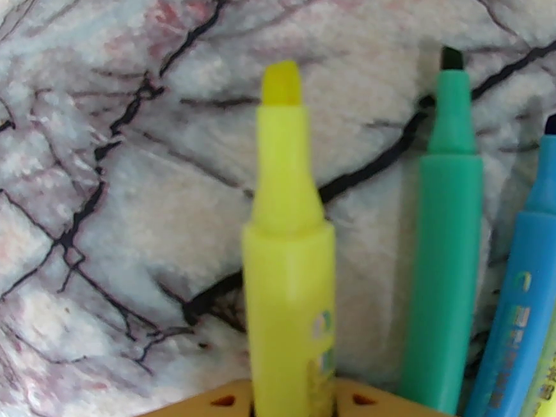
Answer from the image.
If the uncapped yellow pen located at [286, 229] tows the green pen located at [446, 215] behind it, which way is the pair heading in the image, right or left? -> Left
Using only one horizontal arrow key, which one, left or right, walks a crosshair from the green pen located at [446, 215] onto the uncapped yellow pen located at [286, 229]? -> Left
